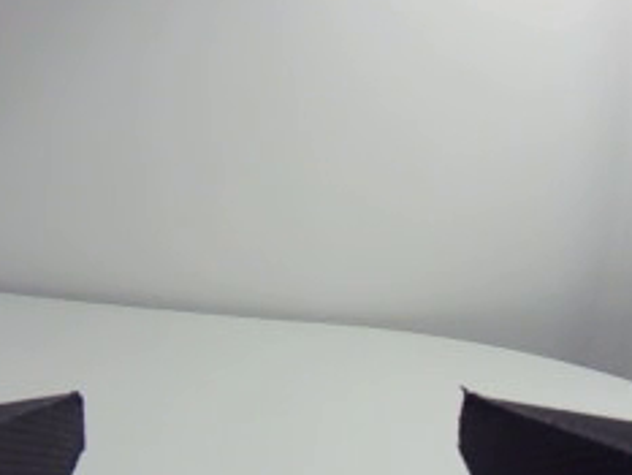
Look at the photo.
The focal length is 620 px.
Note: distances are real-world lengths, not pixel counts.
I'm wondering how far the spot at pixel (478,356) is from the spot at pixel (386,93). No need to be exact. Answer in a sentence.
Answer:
Taking depth into account, the spot at pixel (386,93) and the spot at pixel (478,356) are 14in apart.
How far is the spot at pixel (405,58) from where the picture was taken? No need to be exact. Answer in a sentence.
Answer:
Measured from the camera, the spot at pixel (405,58) is 30in away.
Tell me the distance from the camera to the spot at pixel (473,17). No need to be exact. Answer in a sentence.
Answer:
The distance between the lens and the spot at pixel (473,17) is 30in.
